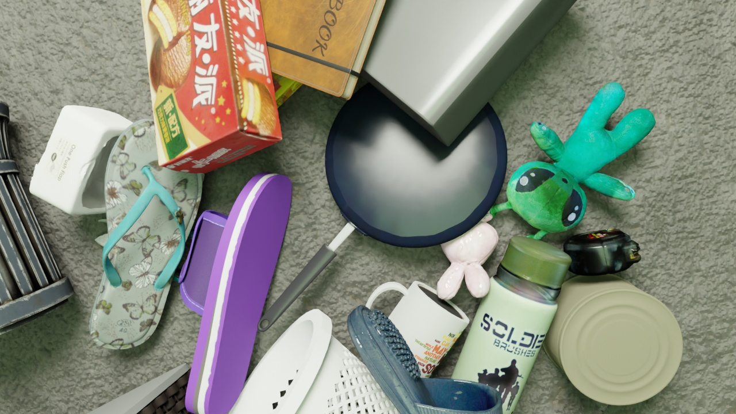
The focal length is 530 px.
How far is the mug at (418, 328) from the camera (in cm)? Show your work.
Edges: (380, 285), (447, 353)
True size ≈ 10.7 cm
Apparent size = sqrt((447 - 380)^2 + (353 - 285)^2) = 95 px
Depth = focal length * true size / apparent size = 530 * 10.7 / 95 = 59.7 cm
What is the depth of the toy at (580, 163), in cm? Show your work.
Edges: (490, 209), (655, 122)
True size ≈ 20.1 cm
Apparent size = sqrt((655 - 490)^2 + (209 - 122)^2) = 187 px
Depth = focal length * true size / apparent size = 530 * 20.1 / 187 = 57.0 cm
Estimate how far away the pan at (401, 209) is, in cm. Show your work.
Edges: (360, 88), (272, 324)
True size ≈ 27.5 cm
Apparent size = sqrt((360 - 272)^2 + (324 - 88)^2) = 252 px
Depth = focal length * true size / apparent size = 530 * 27.5 / 252 = 57.8 cm
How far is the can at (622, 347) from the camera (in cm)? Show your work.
Edges: (543, 344), (683, 343)
True size ≈ 15.3 cm
Apparent size = sqrt((683 - 543)^2 + (344 - 343)^2) = 140 px
Depth = focal length * true size / apparent size = 530 * 15.3 / 140 = 57.9 cm
